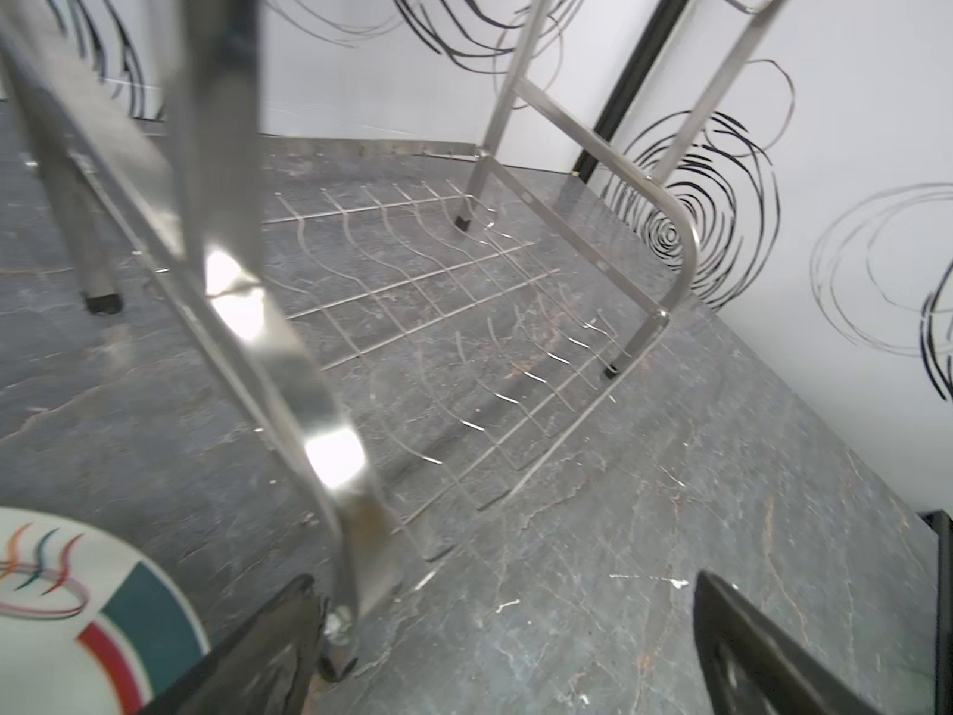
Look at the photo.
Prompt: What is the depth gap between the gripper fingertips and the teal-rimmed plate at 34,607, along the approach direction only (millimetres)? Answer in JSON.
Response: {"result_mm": 32}

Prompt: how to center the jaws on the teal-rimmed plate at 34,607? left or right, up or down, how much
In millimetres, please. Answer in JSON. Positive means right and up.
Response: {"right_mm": -169, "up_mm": -49}

